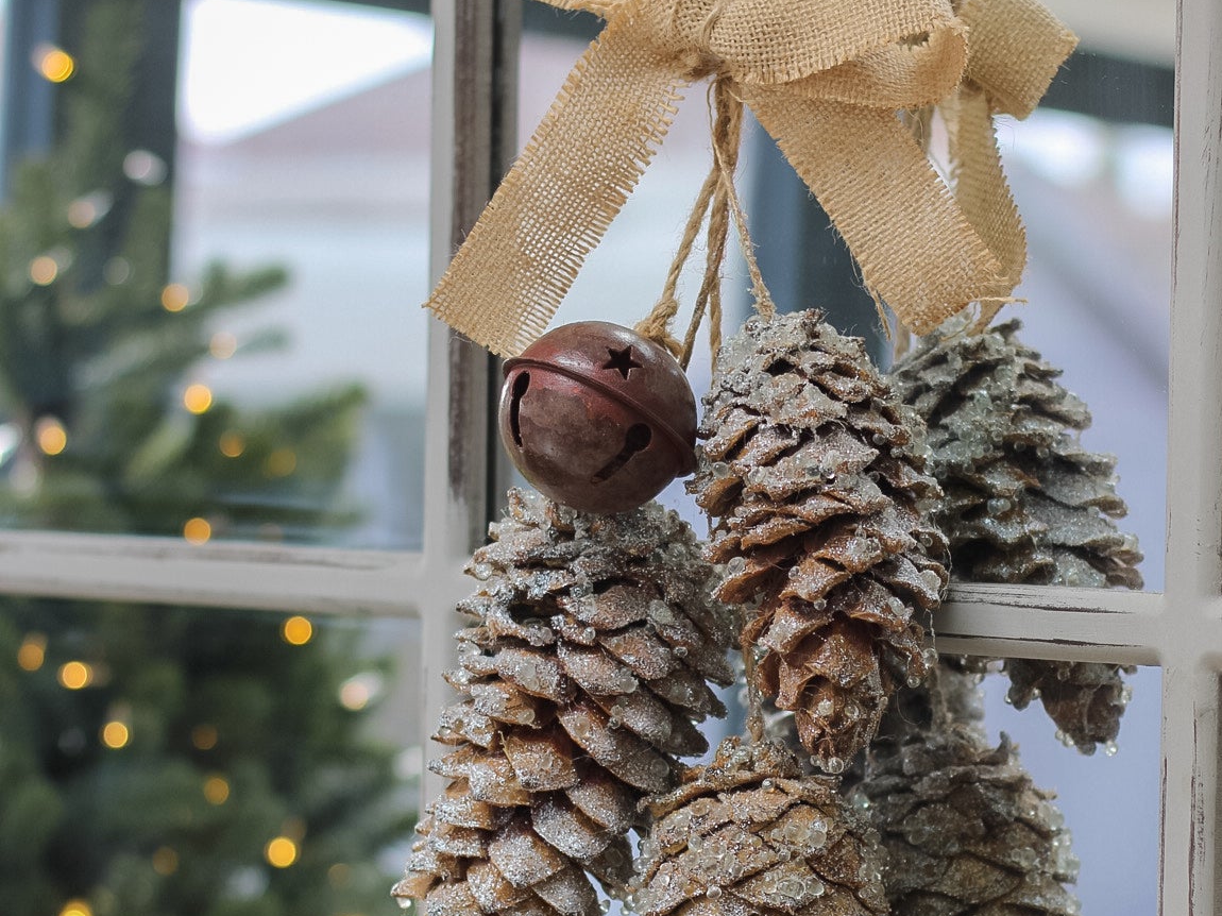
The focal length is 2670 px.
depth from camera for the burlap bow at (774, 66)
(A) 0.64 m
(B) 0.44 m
A
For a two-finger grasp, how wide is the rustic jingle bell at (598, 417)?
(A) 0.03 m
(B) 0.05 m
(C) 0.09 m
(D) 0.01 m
B
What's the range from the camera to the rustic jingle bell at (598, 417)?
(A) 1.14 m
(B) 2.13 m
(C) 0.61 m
C
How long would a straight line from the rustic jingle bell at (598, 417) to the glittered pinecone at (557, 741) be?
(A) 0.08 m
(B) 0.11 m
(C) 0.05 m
A
